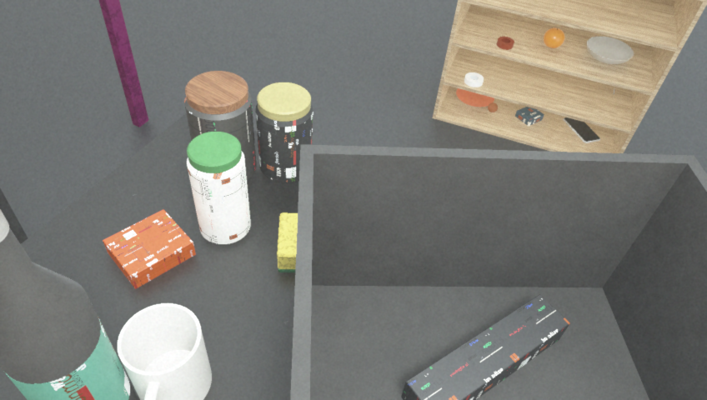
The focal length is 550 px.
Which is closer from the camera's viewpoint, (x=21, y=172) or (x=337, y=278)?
(x=337, y=278)

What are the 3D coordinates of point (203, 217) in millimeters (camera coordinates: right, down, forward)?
(-186, 21, 683)

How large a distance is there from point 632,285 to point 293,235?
1.339 ft

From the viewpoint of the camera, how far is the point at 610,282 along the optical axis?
691 millimetres

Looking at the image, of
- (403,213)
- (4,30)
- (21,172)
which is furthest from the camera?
(4,30)

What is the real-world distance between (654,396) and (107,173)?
1.742 meters

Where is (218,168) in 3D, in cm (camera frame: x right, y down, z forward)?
(-15.2, -3.5, 62.1)

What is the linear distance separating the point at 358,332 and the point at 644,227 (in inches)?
13.64

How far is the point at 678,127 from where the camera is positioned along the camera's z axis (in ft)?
7.484

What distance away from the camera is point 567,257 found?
661mm

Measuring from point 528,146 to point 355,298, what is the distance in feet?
5.374

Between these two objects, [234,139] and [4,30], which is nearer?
[234,139]

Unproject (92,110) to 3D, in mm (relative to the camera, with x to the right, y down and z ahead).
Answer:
(-987, -340, 2092)

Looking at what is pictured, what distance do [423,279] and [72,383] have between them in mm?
396

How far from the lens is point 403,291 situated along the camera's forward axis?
685mm

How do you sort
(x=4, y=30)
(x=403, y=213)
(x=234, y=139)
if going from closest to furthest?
1. (x=403, y=213)
2. (x=234, y=139)
3. (x=4, y=30)

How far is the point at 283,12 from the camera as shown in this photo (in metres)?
2.710

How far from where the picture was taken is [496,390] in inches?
23.76

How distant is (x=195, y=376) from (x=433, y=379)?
0.779ft

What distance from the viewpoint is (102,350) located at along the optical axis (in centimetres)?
46.0

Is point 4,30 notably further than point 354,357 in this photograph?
Yes

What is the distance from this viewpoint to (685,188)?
1.826ft

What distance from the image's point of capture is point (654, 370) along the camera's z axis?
600mm
